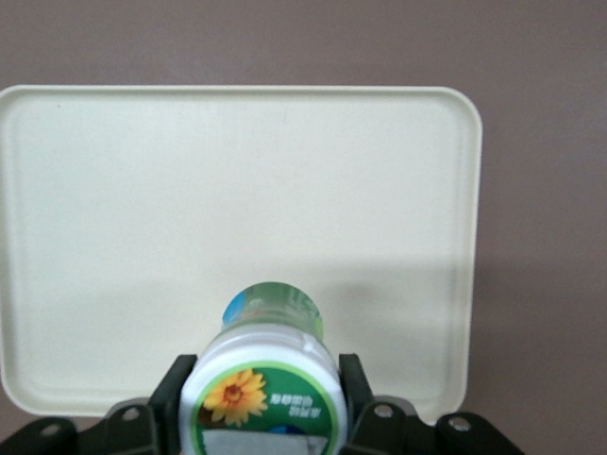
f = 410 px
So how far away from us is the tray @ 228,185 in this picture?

32.6 cm

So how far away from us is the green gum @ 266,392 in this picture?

12.3 cm

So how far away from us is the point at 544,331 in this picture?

33.7 cm

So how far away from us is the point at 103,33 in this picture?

31.6 cm

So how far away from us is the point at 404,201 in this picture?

32.6 cm

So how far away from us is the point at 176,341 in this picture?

33.9 cm

